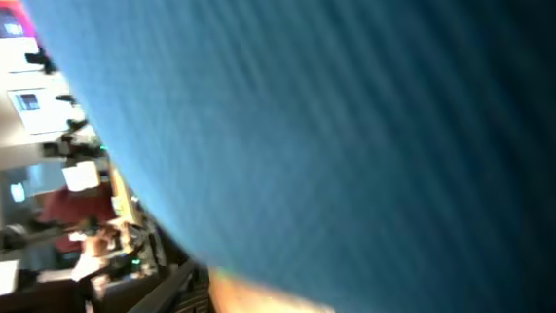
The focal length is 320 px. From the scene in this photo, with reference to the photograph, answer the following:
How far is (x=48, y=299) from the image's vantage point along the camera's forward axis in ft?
0.822

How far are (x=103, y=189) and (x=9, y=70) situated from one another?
1.619m

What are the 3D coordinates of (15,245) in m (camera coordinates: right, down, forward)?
(-0.834, 0.281, 0.966)

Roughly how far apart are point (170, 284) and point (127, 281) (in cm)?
26.8

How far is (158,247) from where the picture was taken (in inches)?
12.57

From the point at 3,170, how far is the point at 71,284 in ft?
11.810

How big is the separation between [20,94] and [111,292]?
333.0 cm

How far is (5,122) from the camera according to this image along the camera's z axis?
2.827 meters

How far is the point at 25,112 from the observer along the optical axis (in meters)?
2.802

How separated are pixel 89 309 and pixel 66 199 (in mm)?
2301

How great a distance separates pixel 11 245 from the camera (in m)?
0.960

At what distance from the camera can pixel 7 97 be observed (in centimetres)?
276.2

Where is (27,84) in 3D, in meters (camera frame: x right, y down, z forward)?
(-2.237, -0.644, 2.738)

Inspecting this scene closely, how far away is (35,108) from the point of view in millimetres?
2802

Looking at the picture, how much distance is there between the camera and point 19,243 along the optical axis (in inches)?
38.31

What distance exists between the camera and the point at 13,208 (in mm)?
2962

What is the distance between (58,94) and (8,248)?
7.695 ft

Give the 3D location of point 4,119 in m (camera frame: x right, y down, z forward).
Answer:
(-2.527, -0.342, 2.818)
